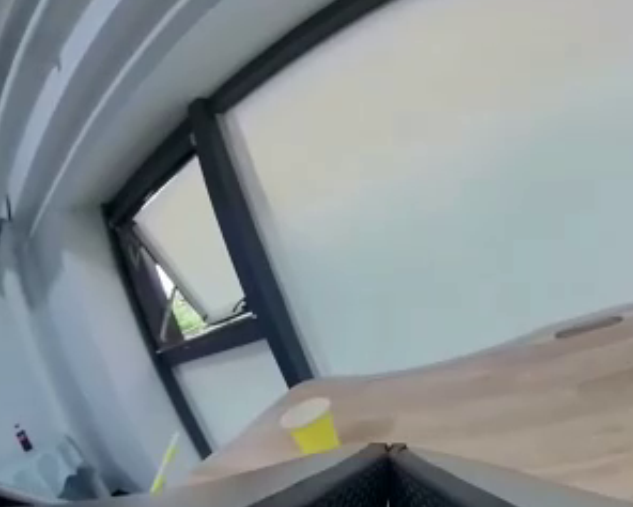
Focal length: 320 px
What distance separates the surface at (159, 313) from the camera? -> 166.7 centimeters
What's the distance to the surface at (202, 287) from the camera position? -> 153.6 centimeters
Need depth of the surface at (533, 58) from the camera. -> 66.6 centimeters
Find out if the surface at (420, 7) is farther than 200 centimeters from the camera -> no
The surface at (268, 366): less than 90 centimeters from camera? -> no
